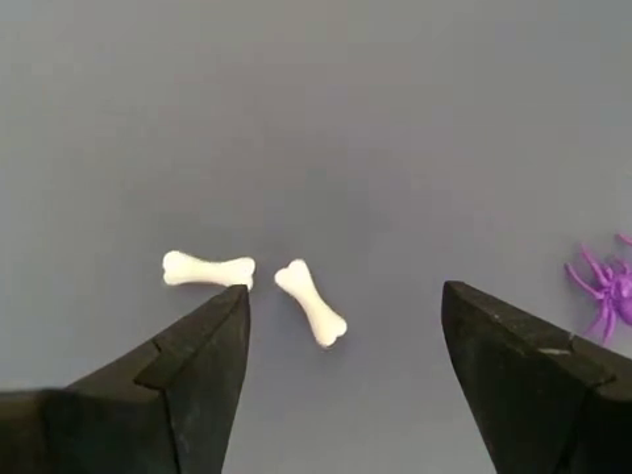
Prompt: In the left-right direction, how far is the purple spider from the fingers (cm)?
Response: 8.6cm to the right

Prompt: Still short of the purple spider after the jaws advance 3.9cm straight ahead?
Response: nope

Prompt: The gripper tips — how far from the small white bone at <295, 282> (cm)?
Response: 1.8cm

